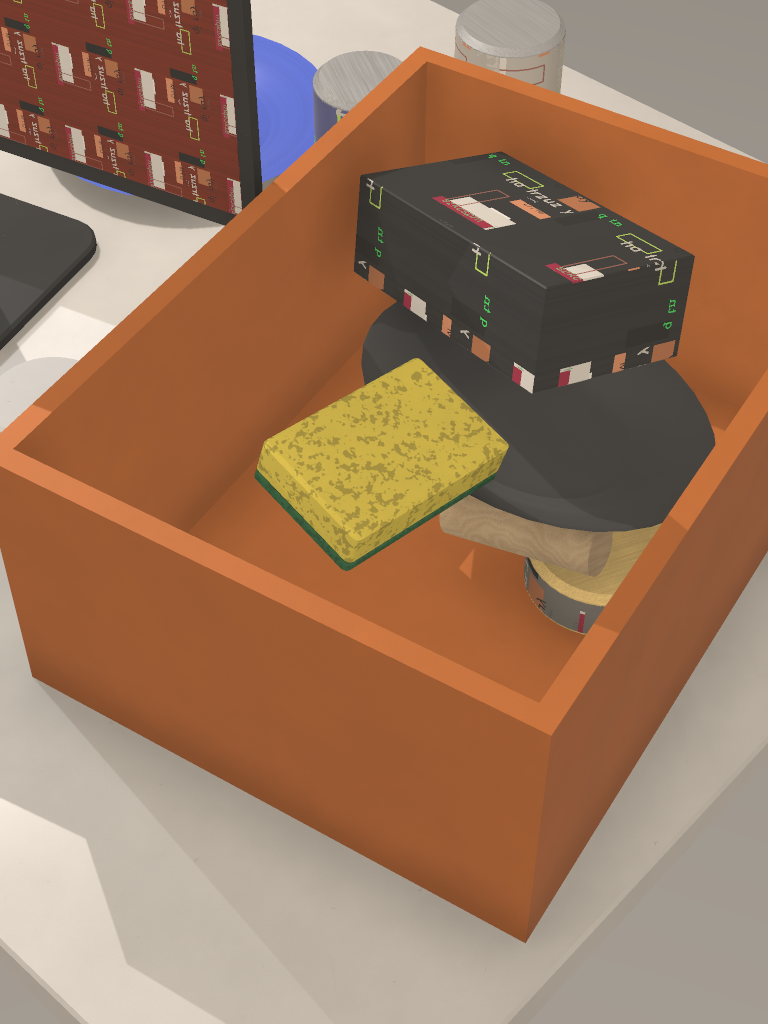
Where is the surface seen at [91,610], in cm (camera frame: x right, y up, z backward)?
(-14.2, -4.8, -83.4)

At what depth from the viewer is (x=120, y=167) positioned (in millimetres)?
981

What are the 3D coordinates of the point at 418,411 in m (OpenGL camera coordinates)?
(0.017, 0.050, -0.860)

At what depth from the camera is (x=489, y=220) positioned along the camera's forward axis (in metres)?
0.931

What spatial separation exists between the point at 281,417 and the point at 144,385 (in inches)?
6.56

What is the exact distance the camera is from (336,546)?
818 mm

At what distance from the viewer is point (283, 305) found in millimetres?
979

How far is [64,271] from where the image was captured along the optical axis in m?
1.133

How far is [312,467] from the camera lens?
0.822 meters

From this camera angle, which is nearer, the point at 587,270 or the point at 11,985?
the point at 587,270

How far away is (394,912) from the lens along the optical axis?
82.6cm

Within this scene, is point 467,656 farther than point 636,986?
No

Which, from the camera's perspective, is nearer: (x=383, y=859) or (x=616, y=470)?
(x=383, y=859)

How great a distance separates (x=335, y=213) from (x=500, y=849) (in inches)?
15.69

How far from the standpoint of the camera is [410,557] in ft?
3.196

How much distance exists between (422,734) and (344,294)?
1.244ft

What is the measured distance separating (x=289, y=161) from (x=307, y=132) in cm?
4.0
